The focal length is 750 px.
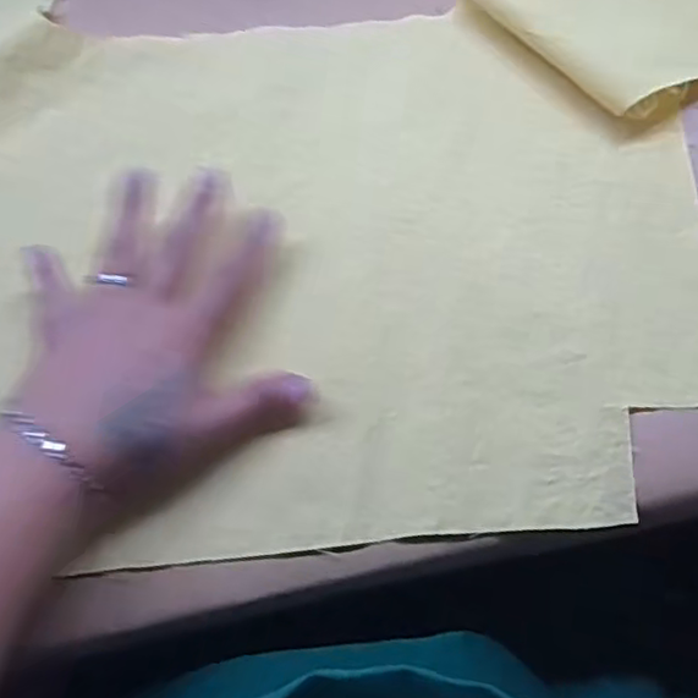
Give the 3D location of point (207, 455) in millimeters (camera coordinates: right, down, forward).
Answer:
(-59, 45, 340)

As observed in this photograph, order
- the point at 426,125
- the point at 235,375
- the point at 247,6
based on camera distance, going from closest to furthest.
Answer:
the point at 235,375, the point at 426,125, the point at 247,6

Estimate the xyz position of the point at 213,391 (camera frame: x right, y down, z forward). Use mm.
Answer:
(-56, 17, 336)

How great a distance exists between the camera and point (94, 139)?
41.1 cm

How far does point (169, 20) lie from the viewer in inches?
17.83

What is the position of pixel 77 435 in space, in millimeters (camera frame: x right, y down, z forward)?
(-104, 33, 312)

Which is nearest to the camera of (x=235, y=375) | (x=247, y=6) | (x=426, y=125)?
(x=235, y=375)

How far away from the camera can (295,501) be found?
0.347 metres

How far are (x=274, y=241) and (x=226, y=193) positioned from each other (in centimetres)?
3.4

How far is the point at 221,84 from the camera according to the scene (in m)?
0.407

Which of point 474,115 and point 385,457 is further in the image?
point 474,115

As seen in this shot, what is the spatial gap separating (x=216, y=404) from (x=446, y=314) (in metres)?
0.115

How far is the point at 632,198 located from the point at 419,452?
173 millimetres

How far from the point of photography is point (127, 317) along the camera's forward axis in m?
0.347

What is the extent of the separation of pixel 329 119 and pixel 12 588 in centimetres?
25.8

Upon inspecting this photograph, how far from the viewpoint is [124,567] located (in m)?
0.339

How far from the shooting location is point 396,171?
0.383m

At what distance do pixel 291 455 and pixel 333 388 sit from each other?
0.036m

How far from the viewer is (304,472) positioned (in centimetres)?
34.8

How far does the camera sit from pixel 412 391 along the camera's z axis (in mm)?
355

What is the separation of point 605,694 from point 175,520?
9.49 inches

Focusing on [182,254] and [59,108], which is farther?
[59,108]

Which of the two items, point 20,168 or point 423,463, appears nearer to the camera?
point 423,463
